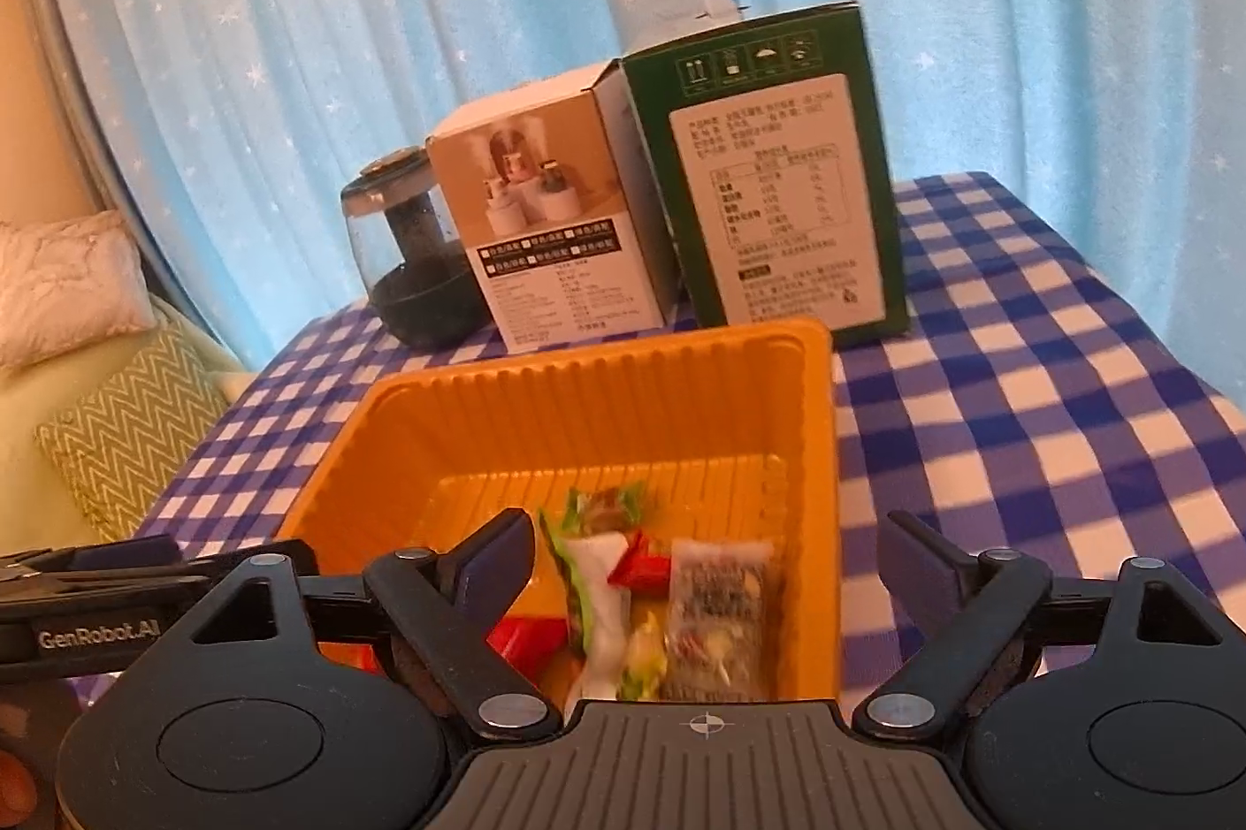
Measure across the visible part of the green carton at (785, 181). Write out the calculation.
Physical size ≈ 12.3 cm
Edge pixels: (664, 204), (886, 163)
Size in pixels = sqrt((886 - 664)^2 + (204 - 163)^2) = 226 px
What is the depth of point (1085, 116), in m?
0.574
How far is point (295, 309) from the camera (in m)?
1.104
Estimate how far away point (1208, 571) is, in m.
0.211
